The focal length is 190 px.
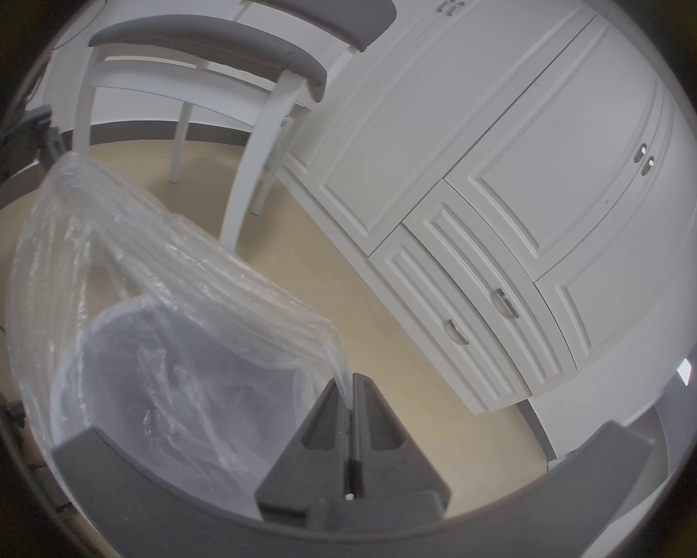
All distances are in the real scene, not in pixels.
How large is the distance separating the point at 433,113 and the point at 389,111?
5.80 inches

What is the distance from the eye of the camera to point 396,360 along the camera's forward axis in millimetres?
564

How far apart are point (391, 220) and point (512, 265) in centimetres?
38.9

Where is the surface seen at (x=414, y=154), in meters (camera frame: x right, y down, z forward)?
(0.198, -0.380, 0.492)

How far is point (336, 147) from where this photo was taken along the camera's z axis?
2.051ft

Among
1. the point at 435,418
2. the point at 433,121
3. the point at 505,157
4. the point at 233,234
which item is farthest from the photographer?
the point at 435,418

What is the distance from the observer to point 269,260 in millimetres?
521

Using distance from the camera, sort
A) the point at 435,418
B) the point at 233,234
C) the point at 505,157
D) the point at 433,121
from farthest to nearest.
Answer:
the point at 435,418 → the point at 433,121 → the point at 505,157 → the point at 233,234

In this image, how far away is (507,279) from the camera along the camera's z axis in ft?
1.426

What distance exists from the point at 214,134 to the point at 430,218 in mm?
1132

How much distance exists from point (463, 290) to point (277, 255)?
0.573m

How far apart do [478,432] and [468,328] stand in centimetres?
49.5

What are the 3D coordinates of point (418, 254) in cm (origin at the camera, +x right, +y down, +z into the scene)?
(22.1, -7.9, 57.7)

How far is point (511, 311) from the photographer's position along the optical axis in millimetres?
441

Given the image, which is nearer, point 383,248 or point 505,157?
point 505,157

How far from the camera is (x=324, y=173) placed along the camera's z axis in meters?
0.686

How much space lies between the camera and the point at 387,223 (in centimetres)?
60.8

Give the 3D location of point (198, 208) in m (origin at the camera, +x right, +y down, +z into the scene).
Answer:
(-0.464, -0.216, 0.460)

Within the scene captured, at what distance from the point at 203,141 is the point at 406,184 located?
3.428ft

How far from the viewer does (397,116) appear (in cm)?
47.6

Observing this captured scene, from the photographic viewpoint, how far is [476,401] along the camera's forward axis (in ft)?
1.881

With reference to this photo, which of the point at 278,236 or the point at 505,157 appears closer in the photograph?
the point at 505,157
